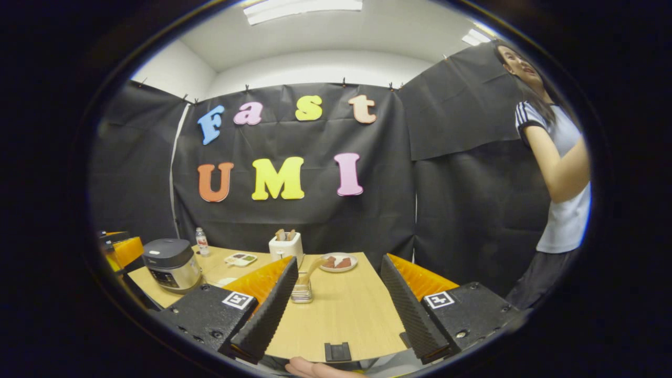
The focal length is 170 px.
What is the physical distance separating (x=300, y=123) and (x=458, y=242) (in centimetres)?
135.6

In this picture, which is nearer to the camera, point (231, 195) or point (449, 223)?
point (449, 223)

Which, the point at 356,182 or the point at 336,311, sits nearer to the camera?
the point at 336,311

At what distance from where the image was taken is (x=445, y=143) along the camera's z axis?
81.7 cm

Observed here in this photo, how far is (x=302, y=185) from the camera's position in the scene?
106.7 cm

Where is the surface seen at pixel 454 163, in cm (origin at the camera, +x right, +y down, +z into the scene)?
(65.9, -19.0, 77.3)

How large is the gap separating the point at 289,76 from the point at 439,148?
1.428 meters

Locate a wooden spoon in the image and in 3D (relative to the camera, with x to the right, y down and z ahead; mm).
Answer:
[313, 267], at (-71, 251, 454)

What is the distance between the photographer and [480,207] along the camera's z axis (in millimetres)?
611

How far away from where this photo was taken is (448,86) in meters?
0.698

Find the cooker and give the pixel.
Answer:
[171, 264]

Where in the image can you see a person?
(559, 173)

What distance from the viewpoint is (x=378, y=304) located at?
0.418m

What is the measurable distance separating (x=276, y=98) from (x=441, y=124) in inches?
48.54

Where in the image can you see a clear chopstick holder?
[301, 293]

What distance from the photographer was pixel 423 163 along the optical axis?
1008 mm

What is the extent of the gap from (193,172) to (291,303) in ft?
4.119

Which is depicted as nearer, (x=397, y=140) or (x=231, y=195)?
(x=231, y=195)

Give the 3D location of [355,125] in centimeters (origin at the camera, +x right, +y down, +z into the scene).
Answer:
(12.8, -55.9, 113.4)

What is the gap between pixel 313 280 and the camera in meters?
0.616

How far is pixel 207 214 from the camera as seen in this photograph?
952 millimetres
